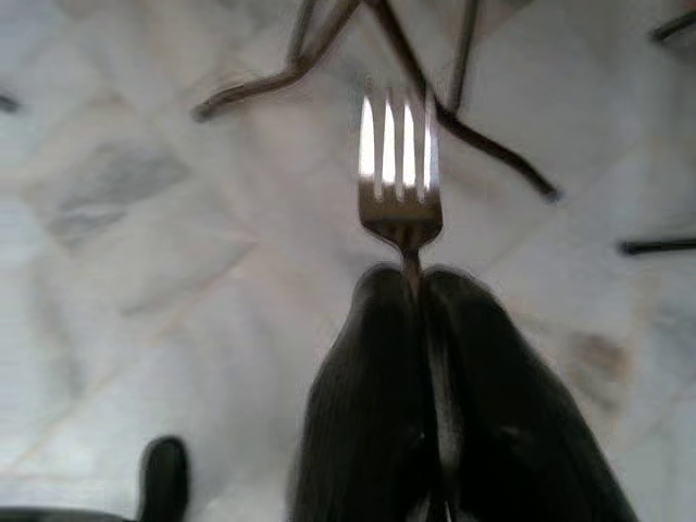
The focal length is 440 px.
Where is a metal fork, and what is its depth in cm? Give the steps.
Position in the image: (399, 207)
Endpoints: (359, 194), (438, 194)
Size in the image = 438 - 359 = 79 px
Actual size ≈ 2.0 cm
Depth = focal length · actual size / size in the image = 440 · 2.0 / 79 = 11.1 cm
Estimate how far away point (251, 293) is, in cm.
71.8
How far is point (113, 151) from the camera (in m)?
0.81
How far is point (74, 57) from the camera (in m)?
0.86
